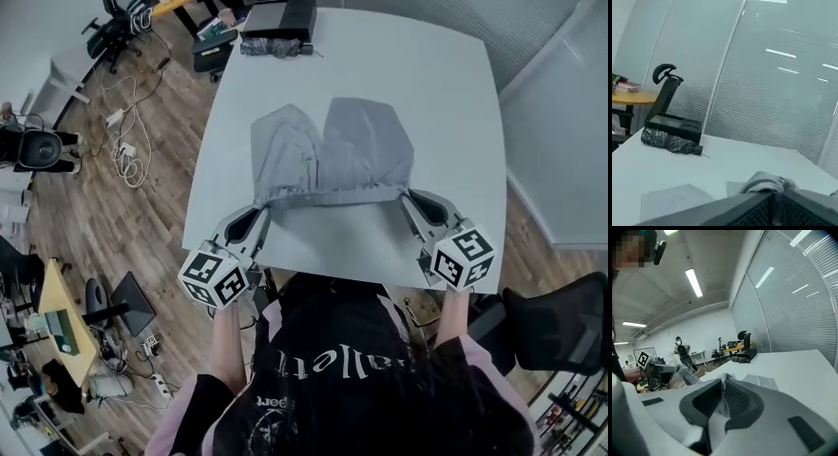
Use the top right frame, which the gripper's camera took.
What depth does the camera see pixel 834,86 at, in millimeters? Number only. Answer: 981
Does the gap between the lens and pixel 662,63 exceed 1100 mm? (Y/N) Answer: Y
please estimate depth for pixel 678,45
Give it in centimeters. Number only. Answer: 173.8
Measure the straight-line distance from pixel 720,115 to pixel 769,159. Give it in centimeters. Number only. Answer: 78.0
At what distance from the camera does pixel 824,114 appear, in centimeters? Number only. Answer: 102.5
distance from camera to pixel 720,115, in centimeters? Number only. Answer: 147.2
